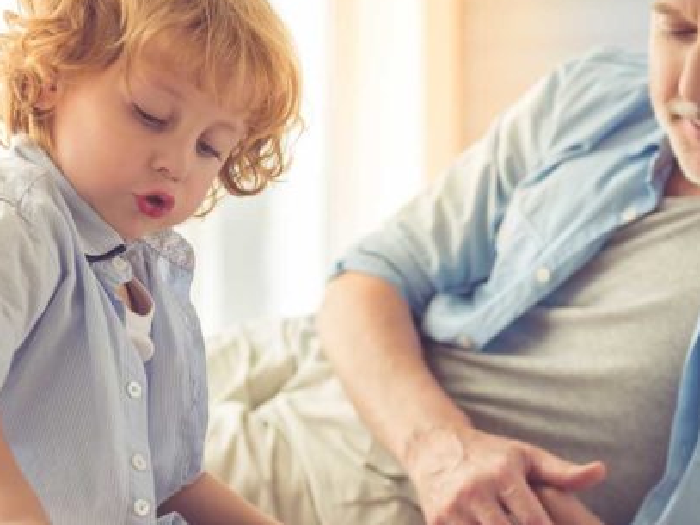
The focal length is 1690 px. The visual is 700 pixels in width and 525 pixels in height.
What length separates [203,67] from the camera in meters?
1.27

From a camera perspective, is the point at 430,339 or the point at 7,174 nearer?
the point at 7,174

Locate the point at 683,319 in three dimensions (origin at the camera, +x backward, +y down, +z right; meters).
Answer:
(-1.78, 0.06, 0.35)

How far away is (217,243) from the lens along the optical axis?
3.93 metres

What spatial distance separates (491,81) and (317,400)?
3.25m

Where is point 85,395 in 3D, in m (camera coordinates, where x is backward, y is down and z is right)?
(-1.19, 0.09, -0.19)

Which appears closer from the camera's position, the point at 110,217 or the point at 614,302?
the point at 110,217

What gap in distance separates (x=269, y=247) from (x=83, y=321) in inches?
116

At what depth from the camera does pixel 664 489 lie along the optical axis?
174cm

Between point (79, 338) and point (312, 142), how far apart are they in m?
3.21

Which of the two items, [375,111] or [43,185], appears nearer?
[43,185]

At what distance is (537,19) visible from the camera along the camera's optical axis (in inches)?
202

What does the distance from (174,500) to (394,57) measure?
3.49m

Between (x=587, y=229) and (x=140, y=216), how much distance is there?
0.75 meters

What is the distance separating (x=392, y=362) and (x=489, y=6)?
348cm

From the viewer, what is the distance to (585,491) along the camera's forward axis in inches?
70.3

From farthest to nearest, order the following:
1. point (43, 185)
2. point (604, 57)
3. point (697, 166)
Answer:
1. point (604, 57)
2. point (697, 166)
3. point (43, 185)

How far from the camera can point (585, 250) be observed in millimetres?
1882

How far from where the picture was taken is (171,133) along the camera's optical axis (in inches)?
49.4

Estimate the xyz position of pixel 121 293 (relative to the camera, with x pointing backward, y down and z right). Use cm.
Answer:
(-132, 2, -18)

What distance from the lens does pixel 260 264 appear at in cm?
411

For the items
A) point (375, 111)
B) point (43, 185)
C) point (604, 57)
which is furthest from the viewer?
point (375, 111)

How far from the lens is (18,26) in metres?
1.32
